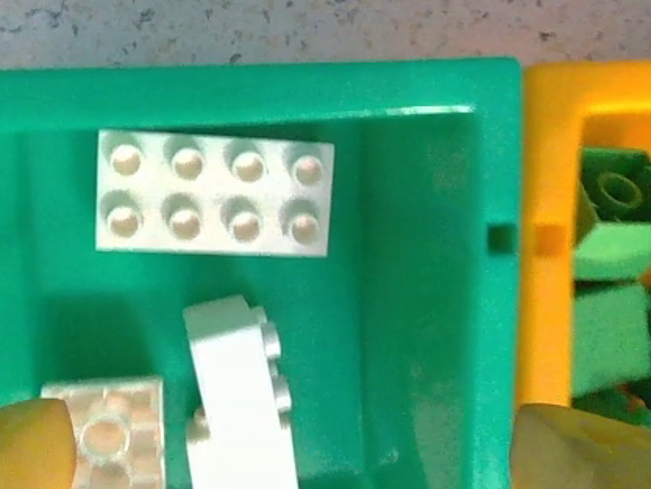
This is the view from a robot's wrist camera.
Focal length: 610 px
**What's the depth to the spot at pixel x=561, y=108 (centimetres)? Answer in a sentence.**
The distance from the camera to the spot at pixel x=561, y=108 is 11.9cm.

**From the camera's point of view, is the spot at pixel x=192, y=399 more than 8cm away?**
yes

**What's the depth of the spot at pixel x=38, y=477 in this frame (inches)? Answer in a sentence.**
Along the camera's viewing axis, the spot at pixel x=38, y=477 is 3.2in out.

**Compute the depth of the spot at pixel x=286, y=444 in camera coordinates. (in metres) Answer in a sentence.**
From the viewpoint of this photo, the spot at pixel x=286, y=444 is 0.185m away.

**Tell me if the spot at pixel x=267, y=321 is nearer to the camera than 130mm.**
no

